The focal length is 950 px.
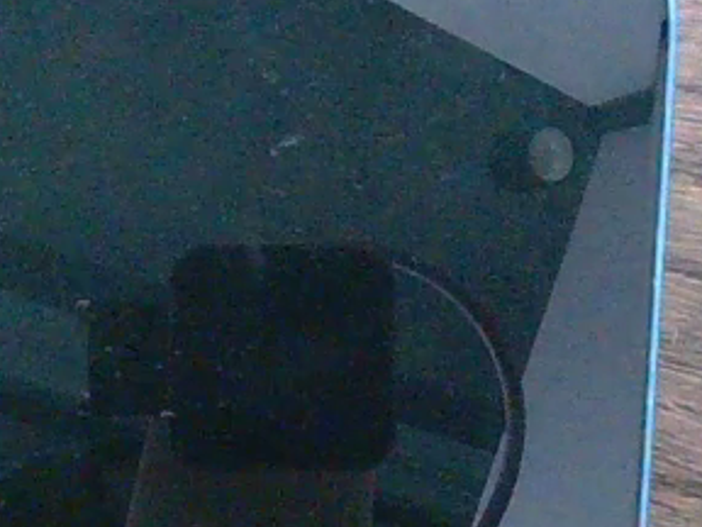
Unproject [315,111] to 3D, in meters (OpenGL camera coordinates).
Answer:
(-0.004, 0.015, -0.093)

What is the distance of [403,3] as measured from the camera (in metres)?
0.095

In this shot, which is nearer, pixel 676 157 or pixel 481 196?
pixel 481 196

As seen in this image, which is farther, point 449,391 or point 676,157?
point 676,157

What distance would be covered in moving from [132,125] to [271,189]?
0.015 metres

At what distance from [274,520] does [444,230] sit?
0.106 feet

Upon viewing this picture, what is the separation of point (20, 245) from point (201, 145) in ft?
0.065

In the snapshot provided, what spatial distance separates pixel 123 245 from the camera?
0.295ft

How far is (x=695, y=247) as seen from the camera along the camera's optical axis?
0.384ft

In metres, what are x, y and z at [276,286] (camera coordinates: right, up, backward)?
(-0.007, -0.002, -0.092)

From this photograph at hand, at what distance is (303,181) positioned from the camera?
0.093m

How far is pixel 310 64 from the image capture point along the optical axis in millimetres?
93

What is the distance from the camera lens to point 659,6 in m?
0.098

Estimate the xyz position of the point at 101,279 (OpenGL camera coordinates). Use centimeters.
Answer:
(-2.4, -0.2, -8.9)

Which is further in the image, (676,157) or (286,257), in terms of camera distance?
(676,157)

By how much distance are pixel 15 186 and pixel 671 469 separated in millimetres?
80

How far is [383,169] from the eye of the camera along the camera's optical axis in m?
0.094

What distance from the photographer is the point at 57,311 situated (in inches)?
3.49

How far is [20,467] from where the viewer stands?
87 mm

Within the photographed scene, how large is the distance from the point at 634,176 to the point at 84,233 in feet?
0.176
